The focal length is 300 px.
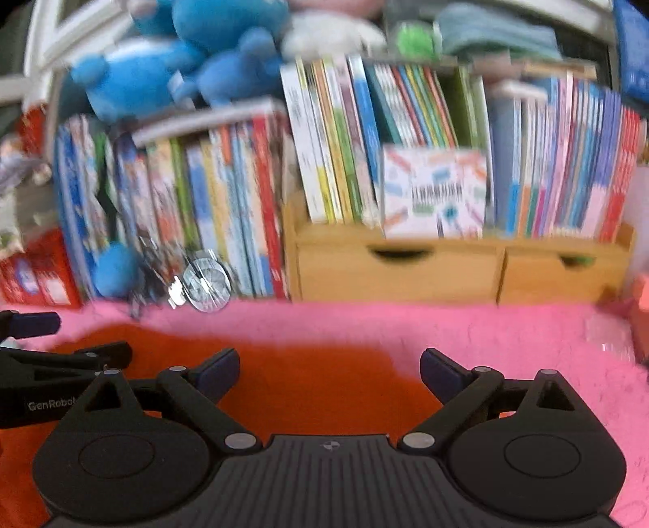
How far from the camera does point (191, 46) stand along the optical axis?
261 millimetres

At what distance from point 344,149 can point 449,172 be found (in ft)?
0.42

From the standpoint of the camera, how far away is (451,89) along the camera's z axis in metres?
0.29

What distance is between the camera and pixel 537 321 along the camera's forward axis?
0.948 feet

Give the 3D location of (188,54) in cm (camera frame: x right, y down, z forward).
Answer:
(-17.4, -27.5, 26.4)

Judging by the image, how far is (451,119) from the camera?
311 millimetres

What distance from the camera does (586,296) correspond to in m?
0.30

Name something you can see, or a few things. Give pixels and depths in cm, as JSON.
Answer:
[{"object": "orange garment", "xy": [308, 382], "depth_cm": 25.3}]

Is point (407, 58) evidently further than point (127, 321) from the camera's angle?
No

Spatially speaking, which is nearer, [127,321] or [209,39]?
[209,39]

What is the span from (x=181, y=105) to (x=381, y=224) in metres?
0.28

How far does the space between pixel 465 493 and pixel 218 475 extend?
0.04 m

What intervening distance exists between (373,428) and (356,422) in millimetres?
14

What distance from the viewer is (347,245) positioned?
317mm

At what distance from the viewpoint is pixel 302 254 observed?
0.32m

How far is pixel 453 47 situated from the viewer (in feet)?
0.92

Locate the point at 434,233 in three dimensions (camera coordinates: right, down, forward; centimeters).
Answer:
(10.7, -4.7, 30.2)
